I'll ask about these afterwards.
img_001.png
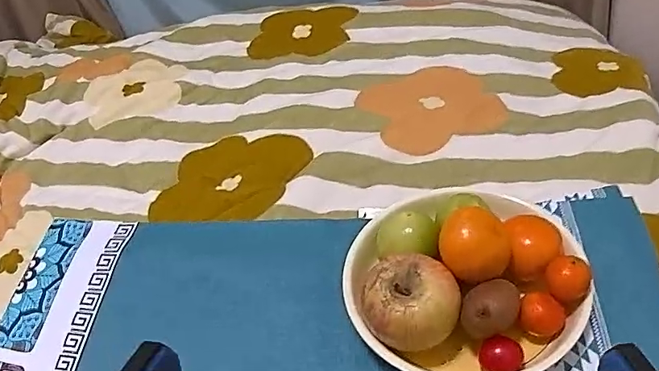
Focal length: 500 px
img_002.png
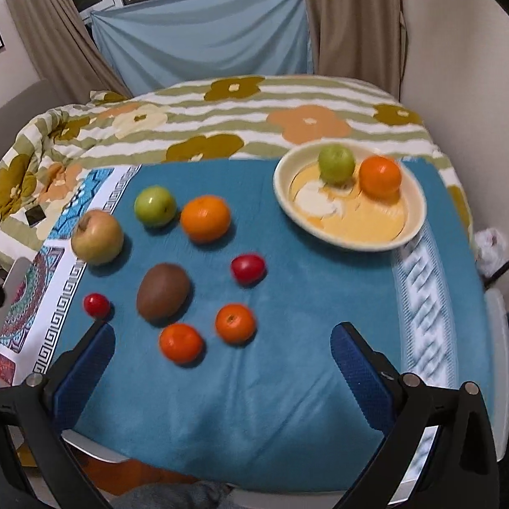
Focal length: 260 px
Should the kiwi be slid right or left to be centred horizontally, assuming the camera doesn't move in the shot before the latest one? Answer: left
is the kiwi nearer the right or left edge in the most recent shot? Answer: left
